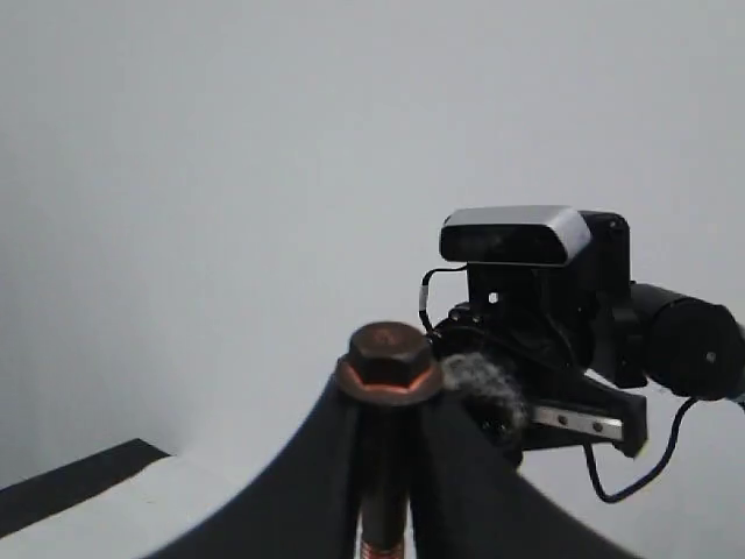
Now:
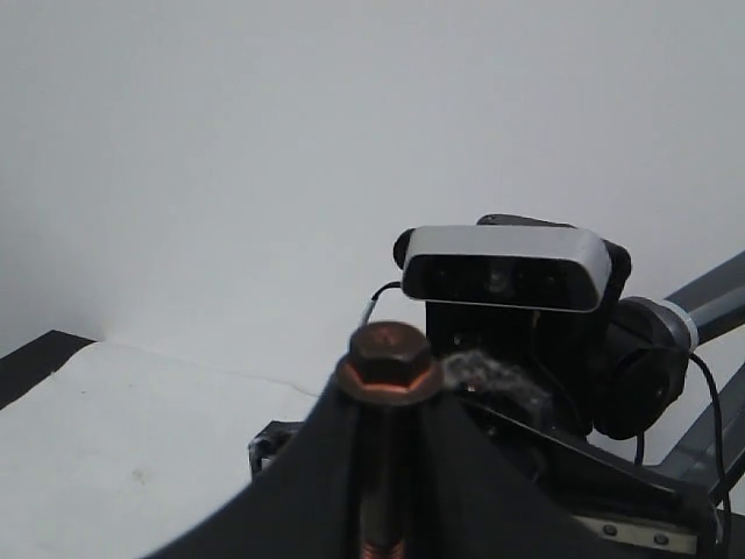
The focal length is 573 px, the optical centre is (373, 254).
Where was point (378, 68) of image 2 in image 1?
hidden
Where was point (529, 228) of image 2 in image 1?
moved
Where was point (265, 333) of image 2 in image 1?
hidden
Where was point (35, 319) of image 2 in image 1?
[125, 426]
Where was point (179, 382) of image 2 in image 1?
hidden
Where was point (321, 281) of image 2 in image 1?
hidden
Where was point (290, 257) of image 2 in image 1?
hidden
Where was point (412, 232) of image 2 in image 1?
moved
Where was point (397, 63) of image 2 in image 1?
hidden
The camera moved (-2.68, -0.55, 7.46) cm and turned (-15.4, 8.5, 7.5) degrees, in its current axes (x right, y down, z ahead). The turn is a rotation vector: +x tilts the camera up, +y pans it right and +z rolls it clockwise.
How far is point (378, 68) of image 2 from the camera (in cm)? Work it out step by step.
Match in image 1: hidden, so can't triangulate
Depth by eye ≈ 54.1 cm
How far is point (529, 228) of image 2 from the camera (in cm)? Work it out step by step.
Match in image 1: it moved, so can't triangulate
Depth by eye ≈ 21.3 cm
